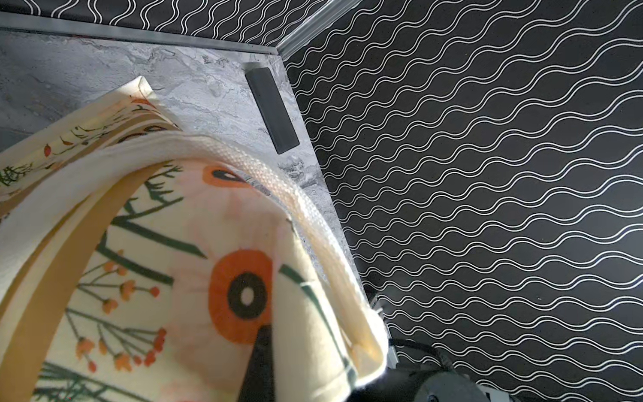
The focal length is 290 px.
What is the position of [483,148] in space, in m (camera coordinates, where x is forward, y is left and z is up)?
(0.657, -0.338, 0.108)

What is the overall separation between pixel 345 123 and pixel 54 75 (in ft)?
2.061

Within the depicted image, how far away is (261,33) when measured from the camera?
27.52 inches

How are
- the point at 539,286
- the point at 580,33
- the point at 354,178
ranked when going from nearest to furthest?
the point at 580,33
the point at 539,286
the point at 354,178

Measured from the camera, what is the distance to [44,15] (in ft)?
1.177

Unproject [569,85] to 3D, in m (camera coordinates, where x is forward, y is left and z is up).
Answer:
(0.565, -0.437, 0.196)

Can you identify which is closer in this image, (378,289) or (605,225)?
(605,225)

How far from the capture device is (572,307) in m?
0.663

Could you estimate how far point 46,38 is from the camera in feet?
1.109

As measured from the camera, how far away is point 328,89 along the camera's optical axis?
79.7 centimetres

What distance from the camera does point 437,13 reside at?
628 millimetres

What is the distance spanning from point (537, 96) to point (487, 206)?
0.221 m

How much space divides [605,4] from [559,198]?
0.313 m

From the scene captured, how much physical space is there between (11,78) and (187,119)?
0.237 metres

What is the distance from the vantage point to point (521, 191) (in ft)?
2.117

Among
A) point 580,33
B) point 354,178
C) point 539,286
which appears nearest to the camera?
point 580,33

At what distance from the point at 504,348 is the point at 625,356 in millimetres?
192

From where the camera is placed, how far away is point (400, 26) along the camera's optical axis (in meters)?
0.668

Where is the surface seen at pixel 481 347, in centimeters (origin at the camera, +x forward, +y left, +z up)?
(78.0, -38.1, -33.1)

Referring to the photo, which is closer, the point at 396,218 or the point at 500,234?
the point at 500,234

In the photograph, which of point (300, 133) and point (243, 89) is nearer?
point (243, 89)

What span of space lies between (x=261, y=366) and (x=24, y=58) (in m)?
0.489

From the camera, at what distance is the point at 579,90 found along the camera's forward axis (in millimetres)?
561
